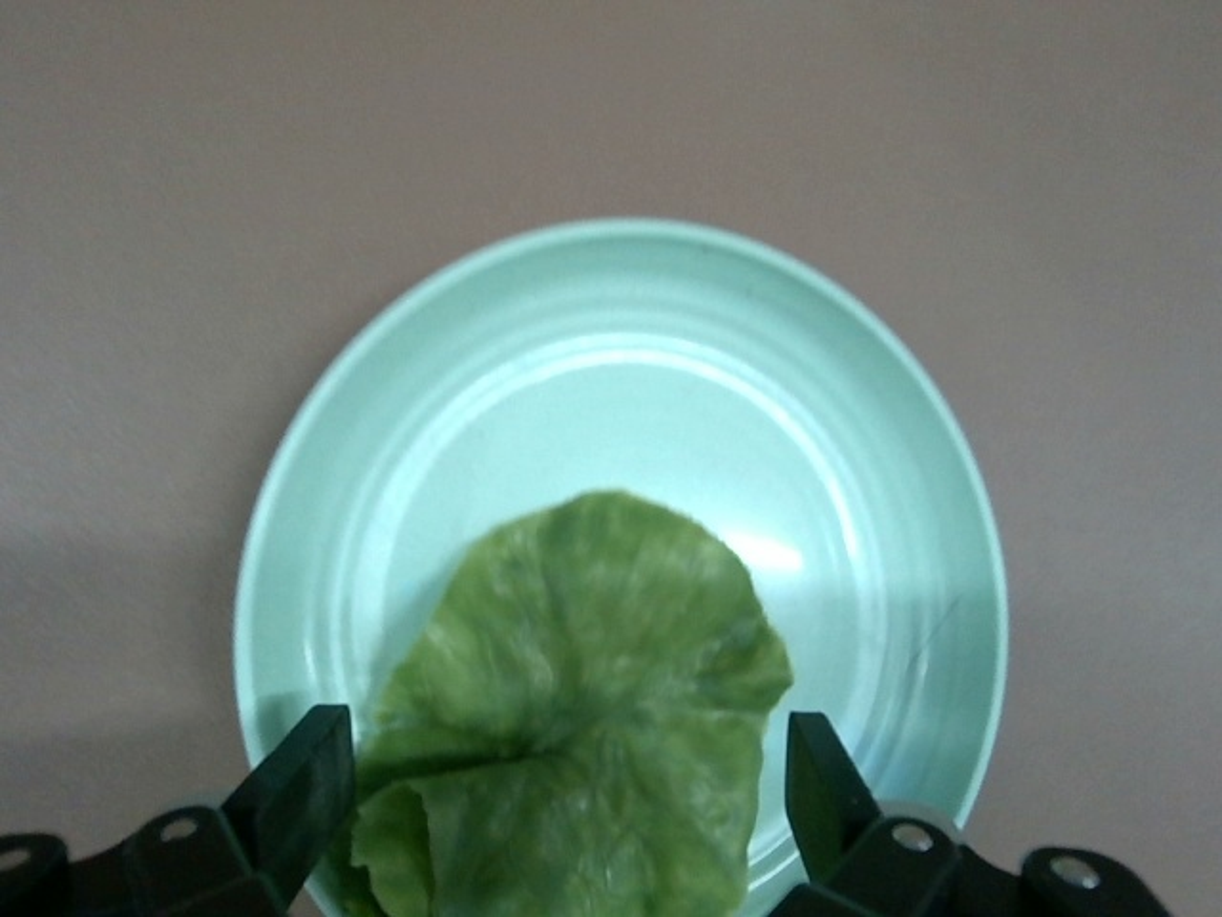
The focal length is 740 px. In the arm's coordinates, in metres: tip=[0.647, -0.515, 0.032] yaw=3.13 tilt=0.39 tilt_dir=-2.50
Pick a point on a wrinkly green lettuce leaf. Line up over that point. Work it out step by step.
Wrinkly green lettuce leaf: pixel (575, 717)
Where the gripper would land: (551, 730)
Gap right in the picture ~ 0.006 m
Gap up in the picture ~ 0.003 m
Picture right, in the arm's axes = (cos(yaw), sin(yaw)) = (cos(3.13), sin(3.13)) = (-1.000, 0.012)
Picture up, in the arm's axes = (-sin(yaw), cos(yaw)) = (-0.012, -1.000)
Move = gap right * picture right + gap up * picture up = 0.006 * (-1.000, 0.012) + 0.003 * (-0.012, -1.000) = (-0.006, -0.003) m
Goal = tip + move = (0.647, -0.515) + (-0.006, -0.003) = (0.641, -0.518) m
Length of the move = sqrt((-0.006)**2 + (-0.003)**2) = 0.007 m
Lined up already (within 0.02 m)? 0.007 < 0.02, so yes
